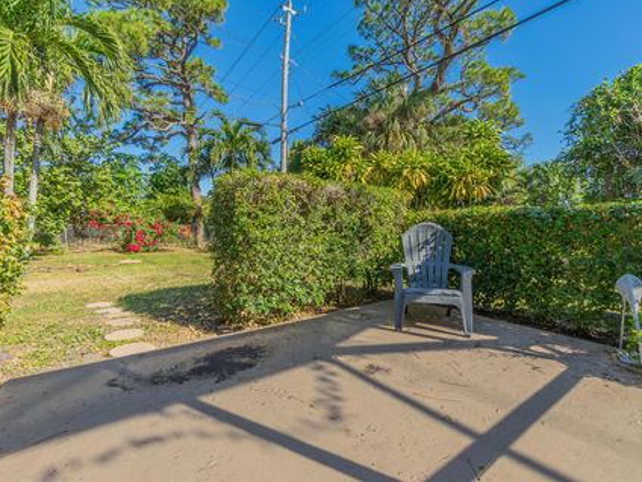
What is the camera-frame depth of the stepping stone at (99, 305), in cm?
422.9
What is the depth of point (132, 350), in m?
2.727
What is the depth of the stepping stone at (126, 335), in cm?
307.8
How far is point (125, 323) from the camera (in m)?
3.508
